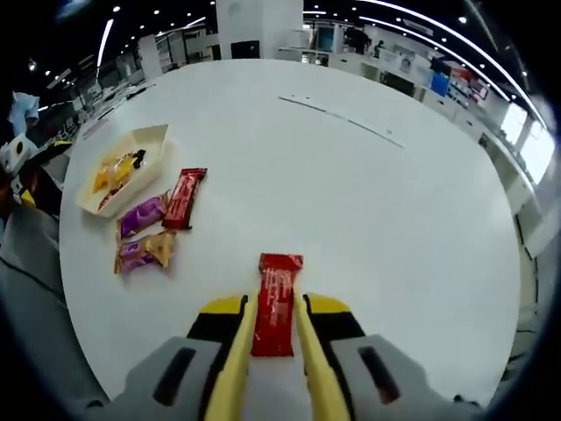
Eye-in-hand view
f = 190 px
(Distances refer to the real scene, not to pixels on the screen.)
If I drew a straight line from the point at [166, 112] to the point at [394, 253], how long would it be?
Roughly 56.7cm
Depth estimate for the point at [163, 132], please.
Roughly 26.0cm
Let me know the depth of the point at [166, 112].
Roughly 37.5cm
